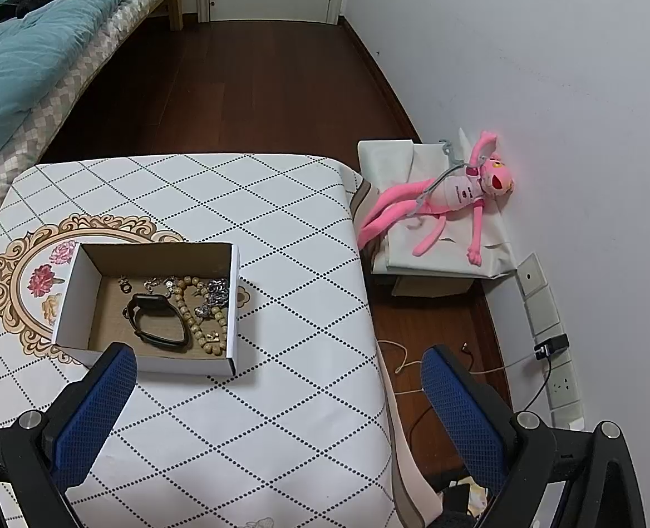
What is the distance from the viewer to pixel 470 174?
2.524ft

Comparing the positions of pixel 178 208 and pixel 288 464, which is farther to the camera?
pixel 178 208

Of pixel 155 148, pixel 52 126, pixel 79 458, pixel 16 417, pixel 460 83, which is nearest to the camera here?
pixel 79 458

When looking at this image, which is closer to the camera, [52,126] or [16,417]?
[16,417]

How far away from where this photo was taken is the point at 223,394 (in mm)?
320

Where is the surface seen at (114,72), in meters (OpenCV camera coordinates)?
(-1.054, -0.993, 1.312)

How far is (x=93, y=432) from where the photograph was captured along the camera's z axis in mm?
67

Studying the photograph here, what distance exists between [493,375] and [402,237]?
17.79 inches

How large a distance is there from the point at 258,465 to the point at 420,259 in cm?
57.9

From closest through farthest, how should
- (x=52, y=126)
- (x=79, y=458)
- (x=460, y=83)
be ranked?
(x=79, y=458)
(x=52, y=126)
(x=460, y=83)

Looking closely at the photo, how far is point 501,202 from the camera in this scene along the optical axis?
78.4 cm

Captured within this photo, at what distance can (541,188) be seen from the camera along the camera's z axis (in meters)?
0.638

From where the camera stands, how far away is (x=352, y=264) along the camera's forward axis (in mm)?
425

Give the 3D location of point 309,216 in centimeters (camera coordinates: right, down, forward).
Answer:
(-2.0, -6.3, 45.3)

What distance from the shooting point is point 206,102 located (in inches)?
49.18

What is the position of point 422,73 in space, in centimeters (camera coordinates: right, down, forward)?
(37.9, -68.4, 108.1)

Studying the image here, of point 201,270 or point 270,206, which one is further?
point 270,206

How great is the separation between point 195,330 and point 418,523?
33.1 centimetres

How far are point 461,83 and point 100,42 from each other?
1.090 meters

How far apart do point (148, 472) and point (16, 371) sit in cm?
20.3

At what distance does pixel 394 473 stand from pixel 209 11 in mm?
2424

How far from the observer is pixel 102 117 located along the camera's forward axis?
43.95 inches

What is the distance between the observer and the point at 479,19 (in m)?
0.698
